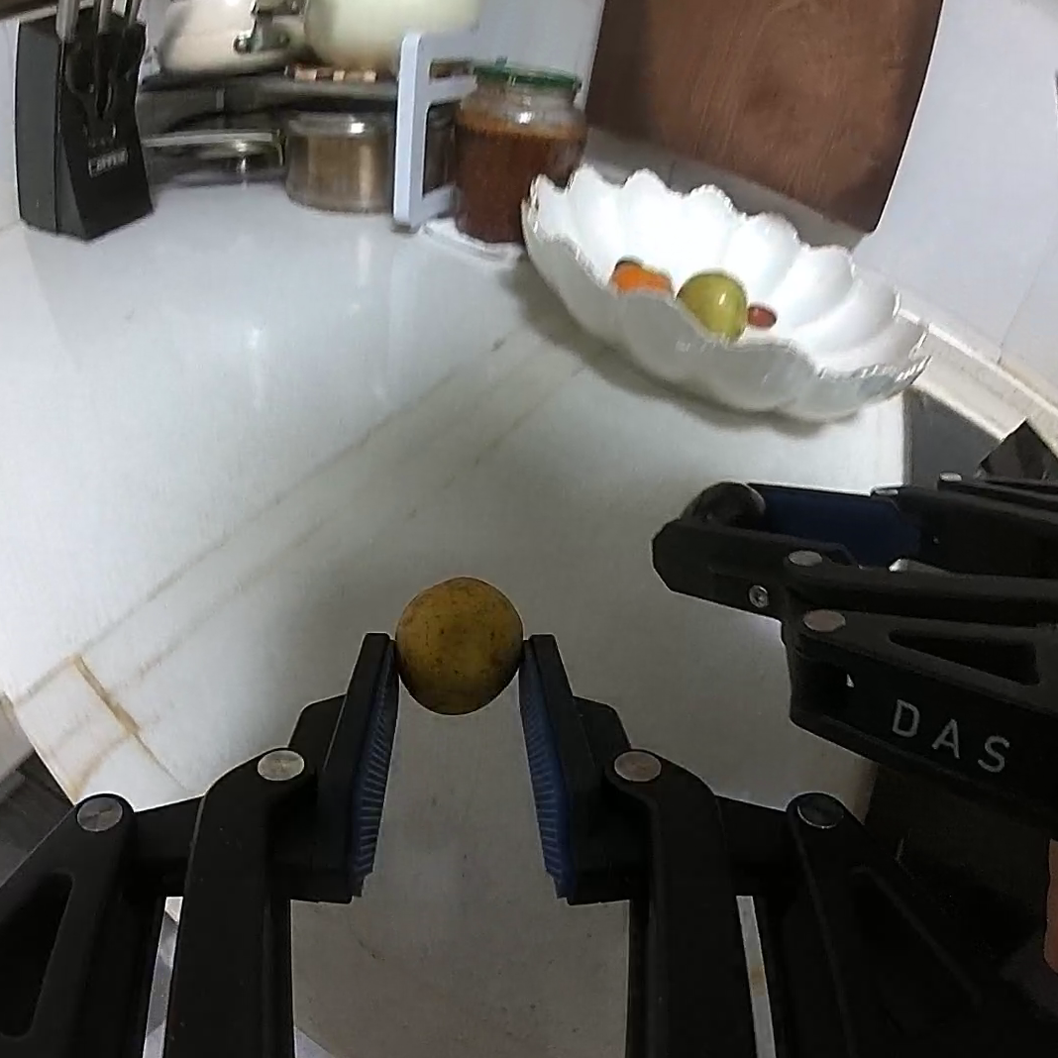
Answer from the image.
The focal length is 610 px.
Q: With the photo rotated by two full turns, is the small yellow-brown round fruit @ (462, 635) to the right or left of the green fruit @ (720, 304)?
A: Left.
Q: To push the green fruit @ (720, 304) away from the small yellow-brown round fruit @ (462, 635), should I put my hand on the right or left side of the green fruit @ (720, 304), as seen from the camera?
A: Left.
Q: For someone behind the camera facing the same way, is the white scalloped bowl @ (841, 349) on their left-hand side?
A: No.
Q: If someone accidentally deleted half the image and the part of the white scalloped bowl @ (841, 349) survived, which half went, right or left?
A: Left.
